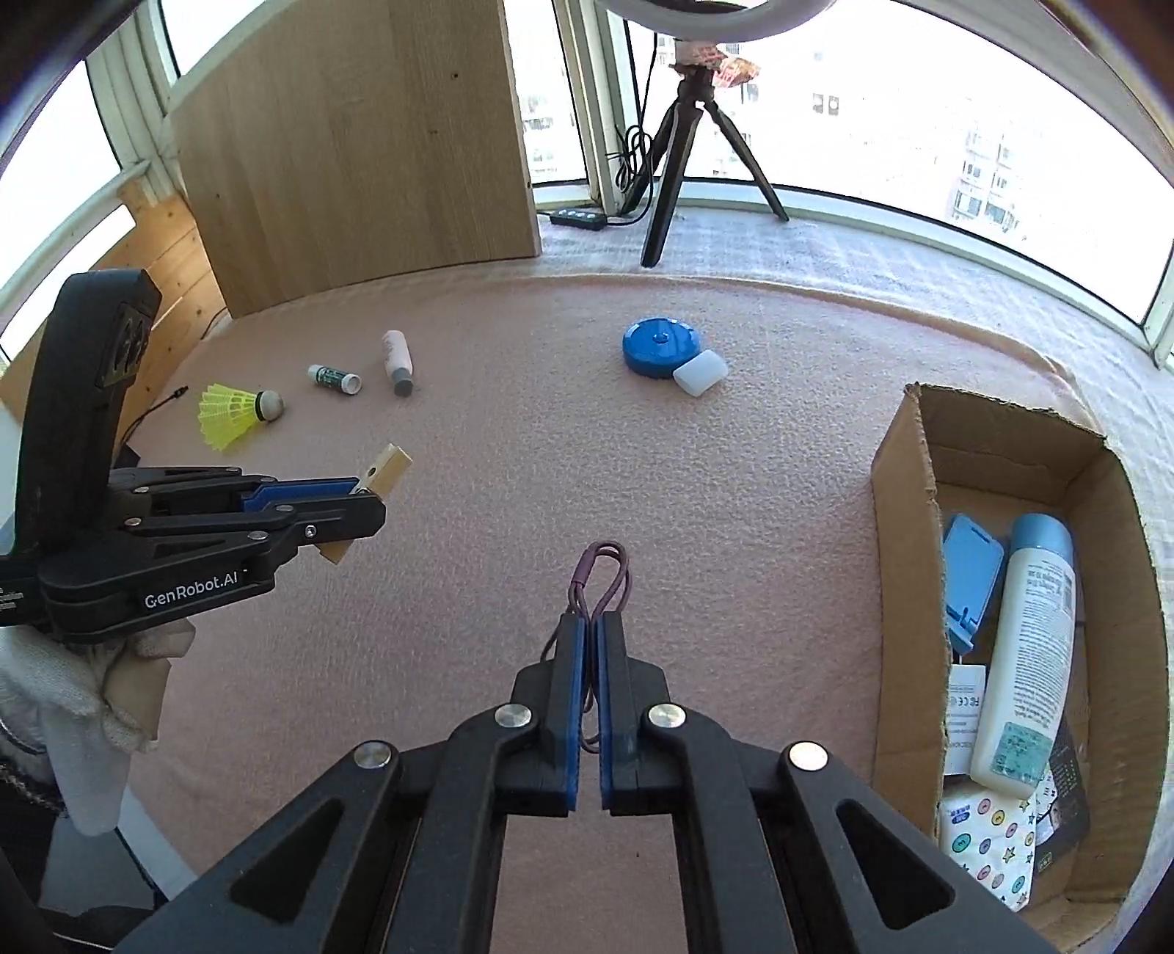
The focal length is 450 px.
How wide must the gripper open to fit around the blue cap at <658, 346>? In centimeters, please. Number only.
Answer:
5.0
